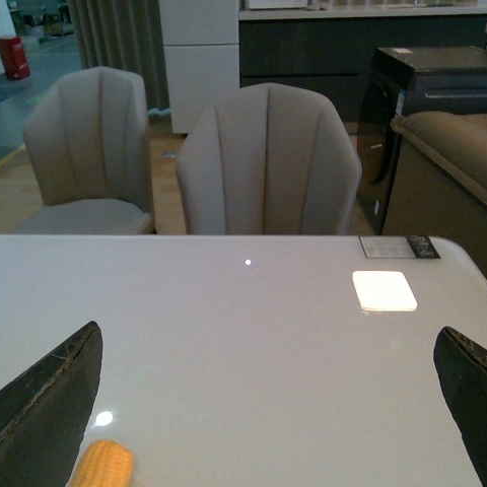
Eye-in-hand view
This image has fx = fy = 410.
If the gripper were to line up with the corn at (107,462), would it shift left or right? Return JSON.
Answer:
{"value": "left"}
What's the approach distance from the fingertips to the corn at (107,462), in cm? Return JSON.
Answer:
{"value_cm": 15.9}
